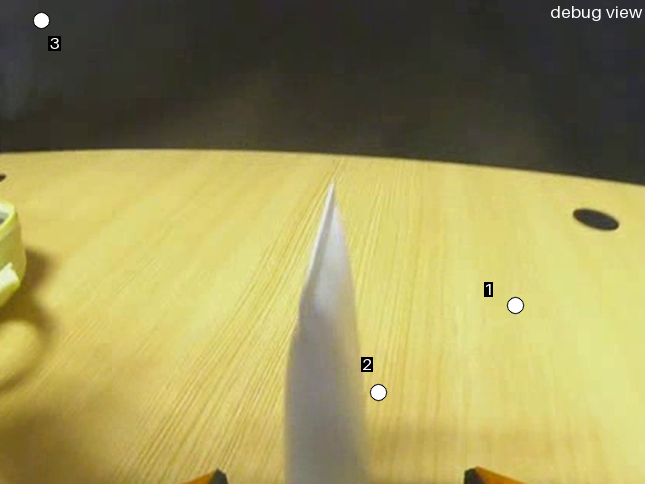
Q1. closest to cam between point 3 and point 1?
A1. point 1

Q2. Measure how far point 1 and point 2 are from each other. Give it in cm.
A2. 14.4 centimeters

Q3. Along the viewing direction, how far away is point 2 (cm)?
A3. 28.1 centimeters

